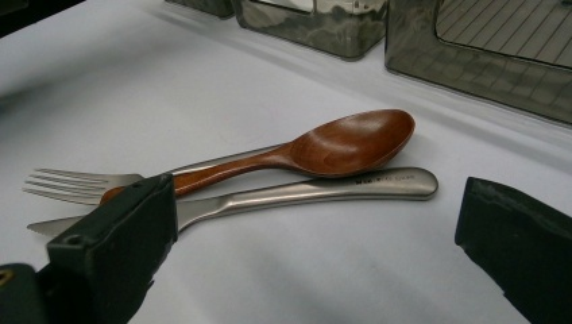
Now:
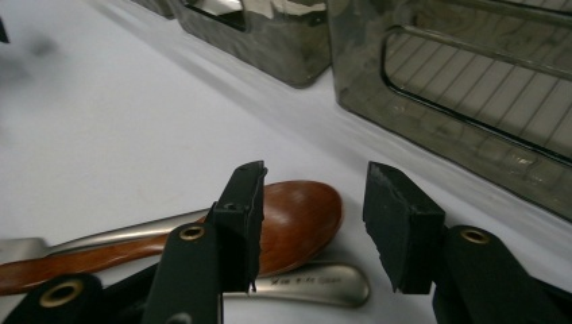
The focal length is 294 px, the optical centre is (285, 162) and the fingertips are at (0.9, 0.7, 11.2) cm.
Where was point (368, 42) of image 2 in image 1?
[426, 7]
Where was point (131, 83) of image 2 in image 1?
[197, 64]
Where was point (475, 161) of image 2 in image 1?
[509, 97]
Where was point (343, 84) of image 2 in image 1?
[394, 48]
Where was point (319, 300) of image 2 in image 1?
[396, 192]
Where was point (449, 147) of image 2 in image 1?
[487, 89]
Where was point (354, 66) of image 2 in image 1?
[408, 29]
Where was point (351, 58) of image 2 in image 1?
[407, 22]
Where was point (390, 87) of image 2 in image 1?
[442, 41]
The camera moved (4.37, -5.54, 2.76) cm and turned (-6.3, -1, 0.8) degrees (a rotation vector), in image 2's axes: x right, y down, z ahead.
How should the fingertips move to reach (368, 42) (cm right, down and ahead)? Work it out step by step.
Same point in image 1: (426, 7)
Lens distortion: small
Without the rotation = (426, 7) rotated by (6.3, 1, -0.8) degrees = (440, -41)
Shift in y = -41 - 42 = -83 px
Pixels from centre = -41 - 162 = -203 px
Depth = (focal length * move down - pixels from centre * move ahead) / shift = (294 * (-5.54) - (-203) * 2.76) / (-83) = (-1628.76 - (-560.28)) / (-83) = -1068.48 / (-83) = 12.9 cm
Right of the camera = (x - centre x) * depth / focal length = (368 - 285) * 12.9 / 294 = 3.6 cm
Down from the camera = (y - centre y) * depth / focal length = (42 - 162) * 12.9 / 294 = -5.3 cm
From the fingertips = (right, down, depth) - fingertips = (3.6, -5.3, 12.9) - (0.9, 0.7, 11.2) = (2.7, -6.0, 1.7) cm
Between the fingers? no
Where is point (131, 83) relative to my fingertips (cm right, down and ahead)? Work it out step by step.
Same point in image 1: (197, 64)
Lens distortion: small
Without the rotation = (197, 64) rotated by (6.3, 1, -0.8) degrees = (197, 28)
Shift in x = 197 - 131 = 66 px
Pixels from centre = 197 - 285 = -88 px
Depth = (focal length * move right - pixels from centre * move ahead) / shift = (294 * 4.37 - (-88) * 2.76) / 66 = (1284.78 - (-242.88)) / 66 = 1527.66 / 66 = 23.1 cm
Right of the camera = (x - centre x) * depth / focal length = (131 - 285) * 23.1 / 294 = -12.1 cm
Down from the camera = (y - centre y) * depth / focal length = (83 - 162) * 23.1 / 294 = -6.2 cm
From the fingertips = (right, down, depth) - fingertips = (-12.1, -6.2, 23.1) - (0.9, 0.7, 11.2) = (-13.0, -6.9, 11.9) cm
Between the fingers? no
